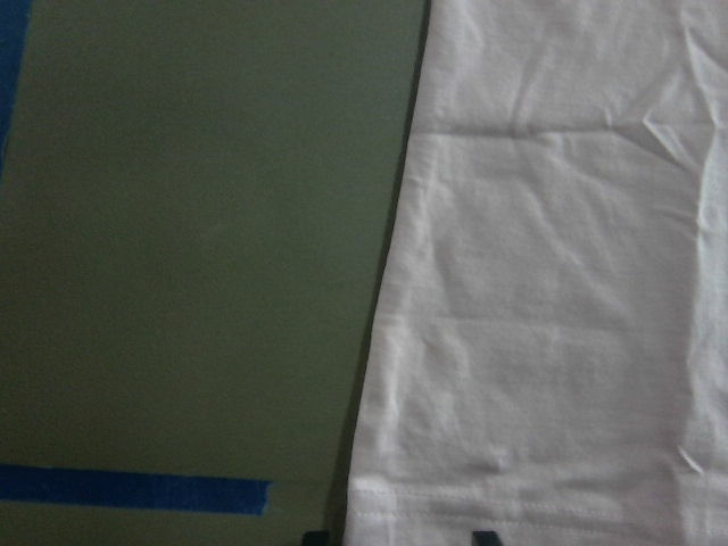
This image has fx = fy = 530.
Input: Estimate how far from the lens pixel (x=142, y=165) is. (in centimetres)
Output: 16.4 centimetres, roughly.
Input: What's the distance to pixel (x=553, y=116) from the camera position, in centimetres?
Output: Estimated at 18.1 centimetres.
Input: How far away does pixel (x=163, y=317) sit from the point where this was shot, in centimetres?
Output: Approximately 16.1 centimetres.
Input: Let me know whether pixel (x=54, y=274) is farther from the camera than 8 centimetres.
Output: Yes.
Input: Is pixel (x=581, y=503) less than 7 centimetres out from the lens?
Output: No.
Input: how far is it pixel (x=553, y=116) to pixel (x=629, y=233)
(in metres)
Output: 0.048 metres or so.
